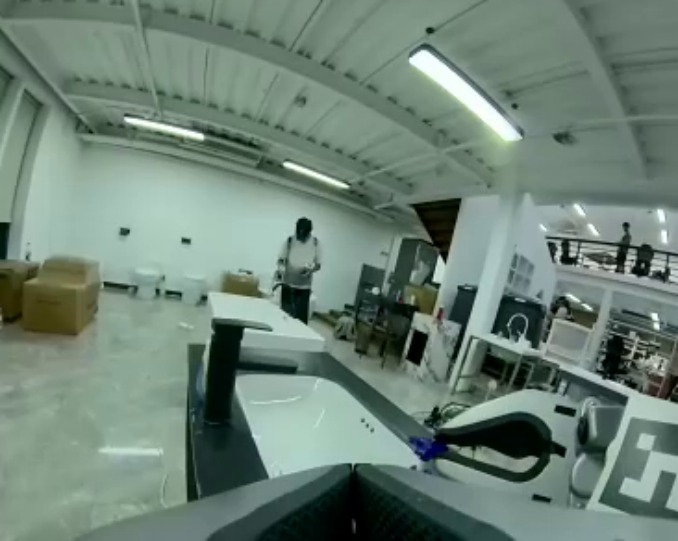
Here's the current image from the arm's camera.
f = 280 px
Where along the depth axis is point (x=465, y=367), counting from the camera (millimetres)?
approx. 3179 millimetres
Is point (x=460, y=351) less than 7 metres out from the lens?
yes
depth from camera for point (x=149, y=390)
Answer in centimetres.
approx. 178.8 centimetres
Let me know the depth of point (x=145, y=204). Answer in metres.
approx. 4.538 metres
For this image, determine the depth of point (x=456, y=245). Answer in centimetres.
approx. 406.2 centimetres
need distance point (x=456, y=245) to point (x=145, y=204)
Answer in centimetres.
approx. 521.5 centimetres
